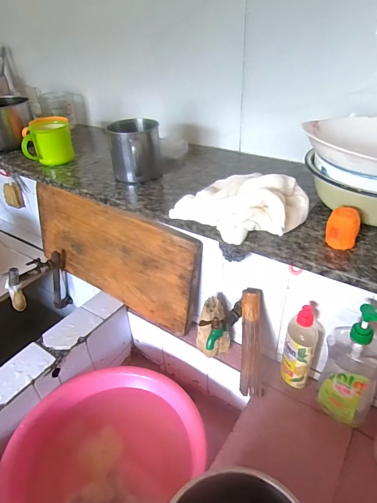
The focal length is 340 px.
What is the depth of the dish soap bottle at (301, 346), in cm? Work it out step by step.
Endpoints: (309, 304), (291, 387)
Real size: about 17.4 cm
Apparent size = sqrt((309 - 291)^2 + (387 - 304)^2) = 85 px
Depth = focal length * real size / apparent size = 340 * 17.4 / 85 = 69.6 cm
